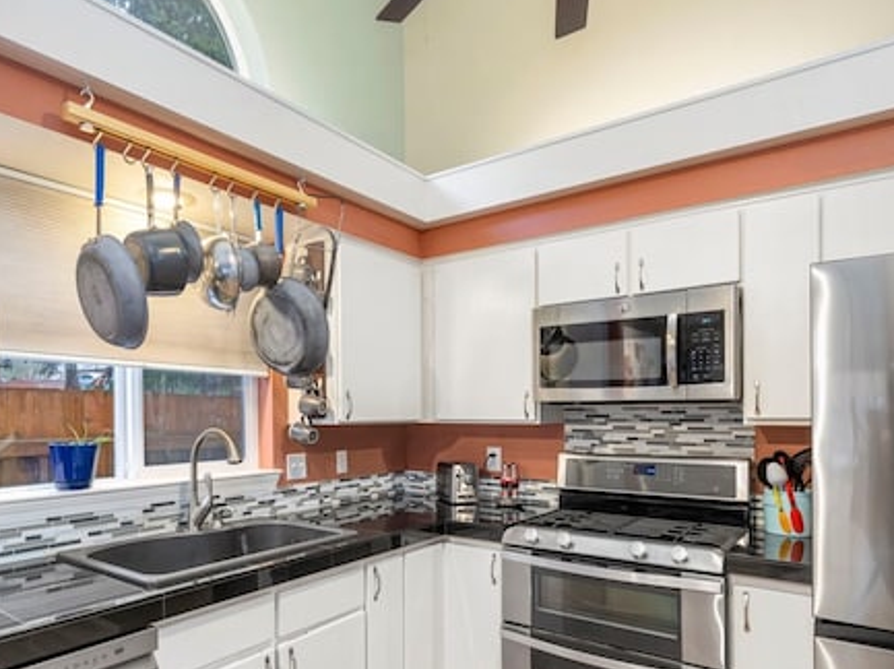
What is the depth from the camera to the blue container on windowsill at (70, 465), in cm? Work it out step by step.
Opposite edges: (49, 462), (97, 462)
Actual size parallel to the image plane ≈ 15.7 cm
Size in the image = 97 - 49 = 48 px
Focal length ≈ 610 px
Distance = focal length · actual size / size in the image = 610 · 15.7 / 48 = 199.5 cm
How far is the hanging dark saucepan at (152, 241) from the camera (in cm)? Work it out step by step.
Opposite edges: (143, 167), (179, 294)
Actual size parallel to the image plane ≈ 35.7 cm
Size in the image = √((179 - 143)² + (294 - 167)²) = 132 px
Distance = focal length · actual size / size in the image = 610 · 35.7 / 132 = 165.0 cm
